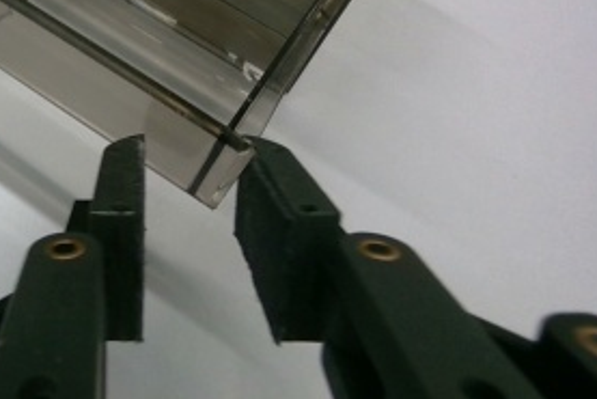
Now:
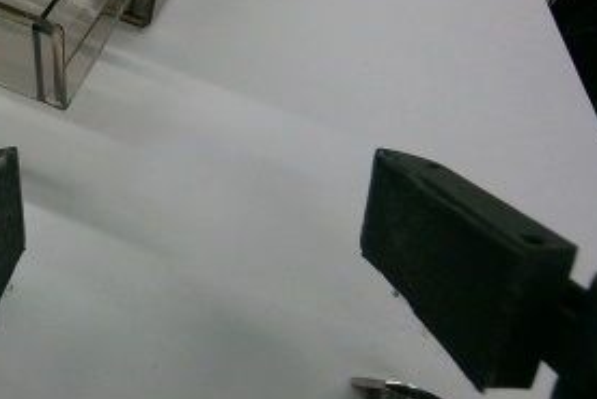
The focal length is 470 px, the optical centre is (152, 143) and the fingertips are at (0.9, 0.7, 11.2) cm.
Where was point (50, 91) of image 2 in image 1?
[206, 190]
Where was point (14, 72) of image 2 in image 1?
[173, 163]
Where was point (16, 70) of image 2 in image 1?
[176, 162]
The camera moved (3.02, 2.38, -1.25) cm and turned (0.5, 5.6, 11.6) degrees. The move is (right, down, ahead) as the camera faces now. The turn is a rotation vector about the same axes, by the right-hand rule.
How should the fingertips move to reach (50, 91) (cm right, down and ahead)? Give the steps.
In image 1: (206, 190)
Lens distortion: small
Corrected for the turn = (206, 190) rotated by (-0.5, -5.6, -11.6) degrees = (169, 187)
Parallax in x = 169 - 50 = 119 px
Pixels from centre = 169 - 152 = 17 px
Depth = (focal length · move right - pixels from centre · move ahead) / parallax = (470 · 3.02 - 17 · (-1.25)) / 119 = (1419.4 - (-21.25)) / 119 = 1440.65 / 119 = 12.1 cm
Right of the camera = (x - centre x) · depth / focal length = (50 - 152) · 12.1 / 470 = -2.6 cm
Down from the camera = (y - centre y) · depth / focal length = (91 - 143) · 12.1 / 470 = -1.3 cm
From the fingertips = (right, down, depth) - fingertips = (-2.6, -1.3, 12.1) - (0.9, 0.7, 11.2) = (-3.5, -2.0, 0.9) cm
Between the fingers? maybe
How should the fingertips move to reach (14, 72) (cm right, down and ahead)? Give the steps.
In image 1: (173, 163)
Lens distortion: small
Corrected for the turn = (173, 163) rotated by (-0.5, -5.6, -11.6) degrees = (131, 167)
Parallax in x = 131 - 14 = 117 px
Pixels from centre = 131 - 152 = -21 px
Depth = (focal length · move right - pixels from centre · move ahead) / parallax = (470 · 3.02 - (-21) · (-1.25)) / 117 = (1419.4 - 26.25) / 117 = 1393.15 / 117 = 11.9 cm
Right of the camera = (x - centre x) · depth / focal length = (14 - 152) · 11.9 / 470 = -3.5 cm
Down from the camera = (y - centre y) · depth / focal length = (72 - 143) · 11.9 / 470 = -1.8 cm
From the fingertips = (right, down, depth) - fingertips = (-3.5, -1.8, 11.9) - (0.9, 0.7, 11.2) = (-4.4, -2.5, 0.7) cm
Between the fingers? no
